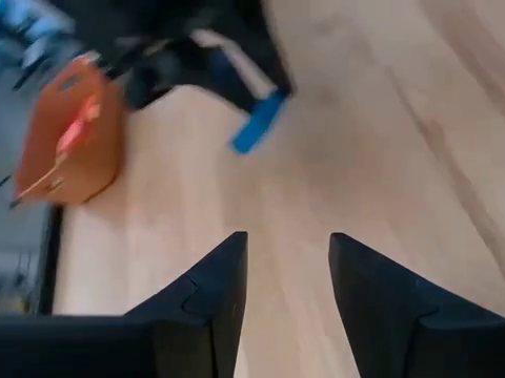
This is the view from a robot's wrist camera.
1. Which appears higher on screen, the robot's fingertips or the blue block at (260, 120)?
the blue block at (260, 120)
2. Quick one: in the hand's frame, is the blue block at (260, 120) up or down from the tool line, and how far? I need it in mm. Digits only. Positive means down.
-23
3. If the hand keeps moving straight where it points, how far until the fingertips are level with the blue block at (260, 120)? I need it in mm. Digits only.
131
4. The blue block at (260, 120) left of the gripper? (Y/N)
Y
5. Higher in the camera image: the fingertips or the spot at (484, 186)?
the spot at (484, 186)
